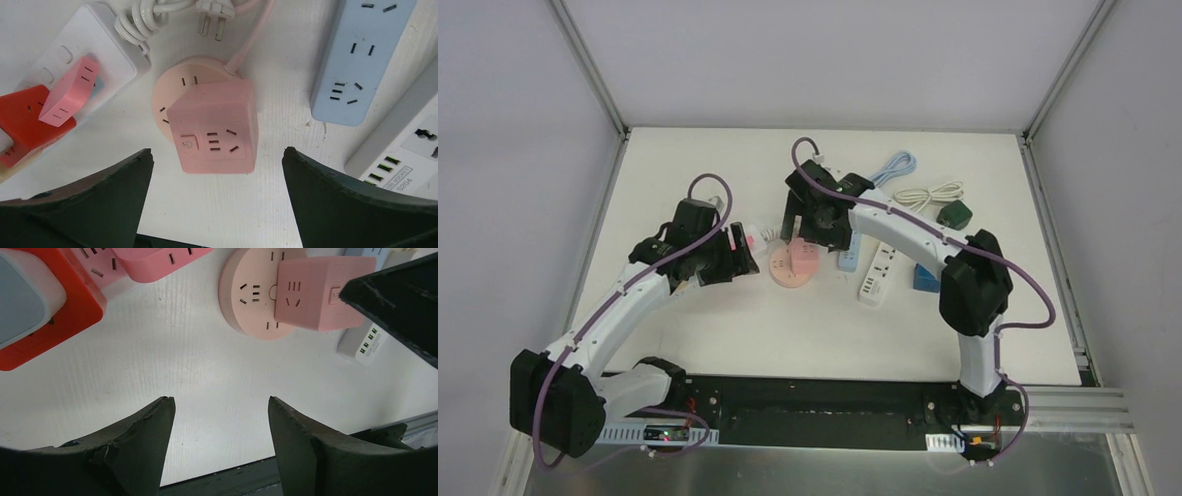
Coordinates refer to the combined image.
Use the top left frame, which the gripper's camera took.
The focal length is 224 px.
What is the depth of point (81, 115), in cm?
25.7
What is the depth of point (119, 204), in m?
0.098
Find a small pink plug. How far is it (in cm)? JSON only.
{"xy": [67, 93], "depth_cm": 18.3}
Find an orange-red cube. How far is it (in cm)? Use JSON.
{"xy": [26, 124], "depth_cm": 21.9}
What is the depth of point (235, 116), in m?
0.151
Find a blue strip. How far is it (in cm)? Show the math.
Pixel: (357, 57)
Endpoints: (327, 42), (386, 68)
Size in the image = sqrt((386 - 327)^2 + (68 - 42)^2) = 64 px
True size ≈ 4.8 cm
Distance from the camera = focal length * true size / size in the image = 224 * 4.8 / 64 = 16.8 cm
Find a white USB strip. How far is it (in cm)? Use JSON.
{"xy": [403, 150], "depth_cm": 19.0}
